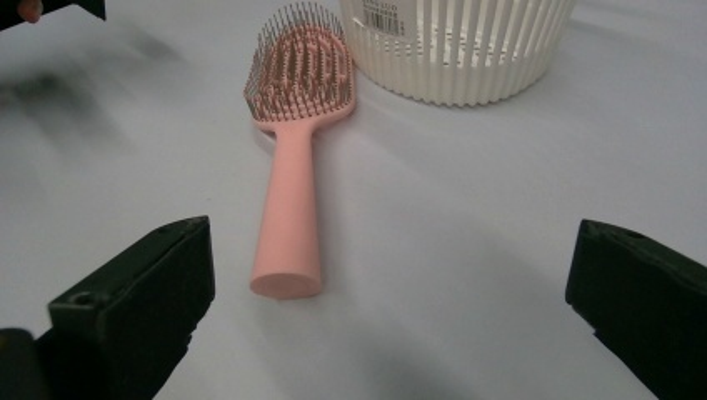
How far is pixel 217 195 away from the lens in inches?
8.50

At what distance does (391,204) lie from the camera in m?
0.194

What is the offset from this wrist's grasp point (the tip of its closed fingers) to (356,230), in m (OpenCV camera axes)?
(-0.007, 0.009, 0.075)

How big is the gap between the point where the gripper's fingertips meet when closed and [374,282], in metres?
0.064

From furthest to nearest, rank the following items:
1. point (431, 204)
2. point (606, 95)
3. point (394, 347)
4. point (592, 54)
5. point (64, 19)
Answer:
1. point (64, 19)
2. point (592, 54)
3. point (606, 95)
4. point (431, 204)
5. point (394, 347)

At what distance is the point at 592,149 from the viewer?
0.651 ft

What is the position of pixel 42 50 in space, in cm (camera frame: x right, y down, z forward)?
(-32.2, -15.5, 37.3)

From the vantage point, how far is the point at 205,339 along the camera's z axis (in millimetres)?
163

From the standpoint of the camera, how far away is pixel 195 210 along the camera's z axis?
21.1 centimetres

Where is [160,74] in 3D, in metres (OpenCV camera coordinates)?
(-0.167, -0.109, 0.313)

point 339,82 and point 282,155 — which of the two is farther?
point 339,82

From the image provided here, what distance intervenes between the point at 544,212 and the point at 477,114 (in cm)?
7.9

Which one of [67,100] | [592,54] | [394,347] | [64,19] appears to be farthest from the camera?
[64,19]

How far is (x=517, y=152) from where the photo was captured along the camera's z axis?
20.4 cm

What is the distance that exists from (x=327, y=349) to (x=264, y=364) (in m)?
0.028

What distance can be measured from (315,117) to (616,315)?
0.178 metres

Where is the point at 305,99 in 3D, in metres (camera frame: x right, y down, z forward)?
(-0.031, -0.065, 0.235)

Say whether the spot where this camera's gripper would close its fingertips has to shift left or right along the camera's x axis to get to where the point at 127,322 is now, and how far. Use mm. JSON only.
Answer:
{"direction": "left", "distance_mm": 45}

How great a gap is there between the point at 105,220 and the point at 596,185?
0.904 ft

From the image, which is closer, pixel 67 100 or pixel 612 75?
pixel 612 75

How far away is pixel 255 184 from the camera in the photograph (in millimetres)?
217

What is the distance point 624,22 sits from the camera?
26.8 centimetres

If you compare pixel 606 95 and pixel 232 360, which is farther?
pixel 606 95

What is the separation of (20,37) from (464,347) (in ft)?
1.776

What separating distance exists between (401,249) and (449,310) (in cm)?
3.7

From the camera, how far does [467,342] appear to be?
14.7cm

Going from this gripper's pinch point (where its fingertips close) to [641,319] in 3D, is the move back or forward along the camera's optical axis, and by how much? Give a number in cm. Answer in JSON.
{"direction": "back", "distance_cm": 4.1}
